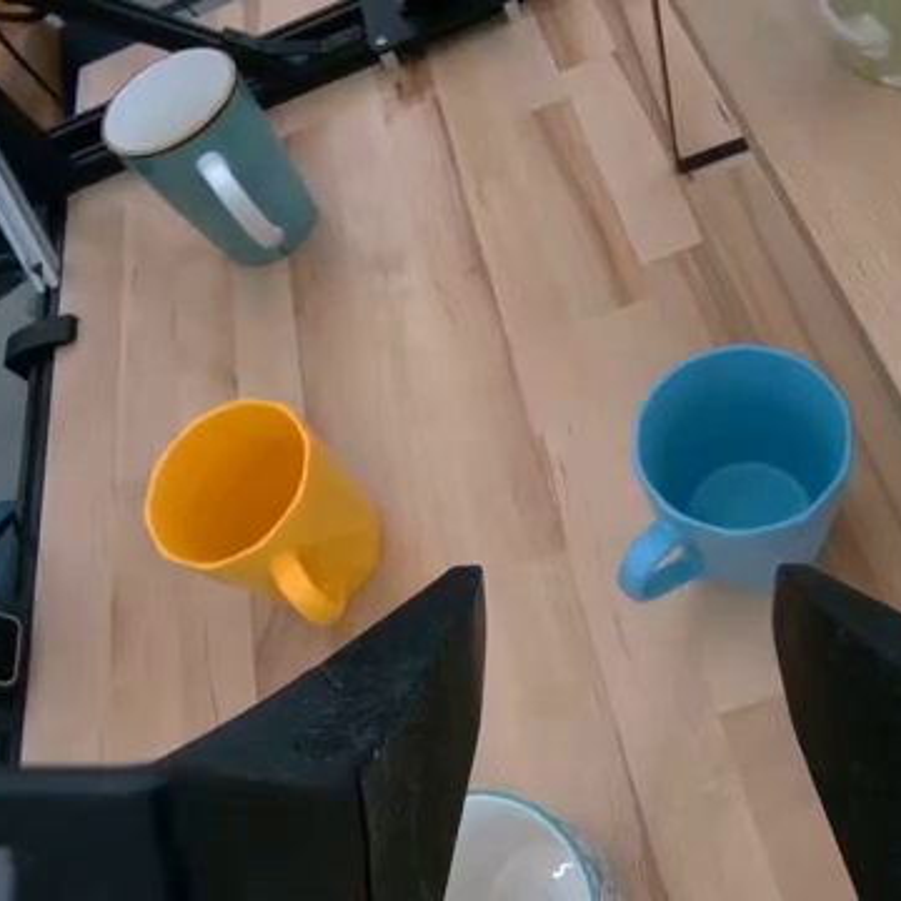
Side offset from my fingertips to the yellow mug seen at 244,474?
=> 7 in to the left.
What's the distance from the claw tips to the blue mug seen at 744,426?
=> About 11 in from the blue mug seen at 744,426.
Tool tip moves 6 in along its heading. Still short of the yellow mug seen at 244,474 afterwards? Return a boolean.
=> True
